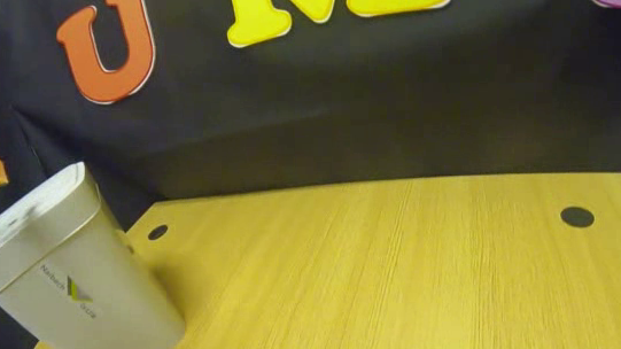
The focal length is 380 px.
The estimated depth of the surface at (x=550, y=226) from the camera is 47.6 centimetres.
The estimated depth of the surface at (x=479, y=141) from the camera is 60.8 centimetres.
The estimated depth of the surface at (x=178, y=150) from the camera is 80.2 centimetres.
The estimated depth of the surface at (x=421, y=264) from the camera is 48.7 centimetres.
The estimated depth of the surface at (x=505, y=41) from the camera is 48.2 centimetres.
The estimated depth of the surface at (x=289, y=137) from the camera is 71.1 centimetres.
